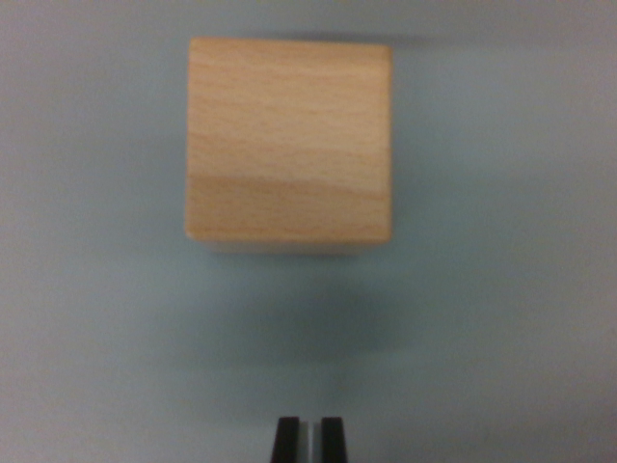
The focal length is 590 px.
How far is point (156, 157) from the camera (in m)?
0.166
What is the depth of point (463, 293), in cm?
17.4
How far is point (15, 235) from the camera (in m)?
0.161
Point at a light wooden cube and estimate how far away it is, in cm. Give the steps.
Pixel: (290, 159)
Endpoints: (187, 143), (390, 147)
Size in pixels = sqrt((390 - 187)**2 + (147 - 143)**2) = 203 px
True size ~ 4.4 cm
Distance = focal length * true size / size in pixels = 590 * 4.4 / 203 = 12.8 cm
